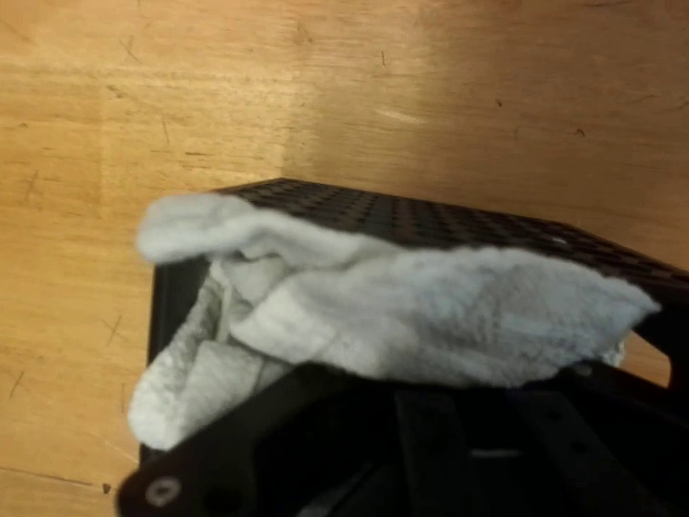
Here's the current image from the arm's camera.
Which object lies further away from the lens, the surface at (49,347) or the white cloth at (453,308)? surface at (49,347)
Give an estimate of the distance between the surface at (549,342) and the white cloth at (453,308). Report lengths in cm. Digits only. 2.2
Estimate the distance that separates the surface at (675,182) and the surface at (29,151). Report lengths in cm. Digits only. 31.3
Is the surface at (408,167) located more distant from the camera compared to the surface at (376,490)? yes
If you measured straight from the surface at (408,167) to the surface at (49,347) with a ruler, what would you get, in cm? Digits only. 21.4
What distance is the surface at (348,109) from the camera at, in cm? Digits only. 24.9
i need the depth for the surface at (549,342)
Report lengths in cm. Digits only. 11.2
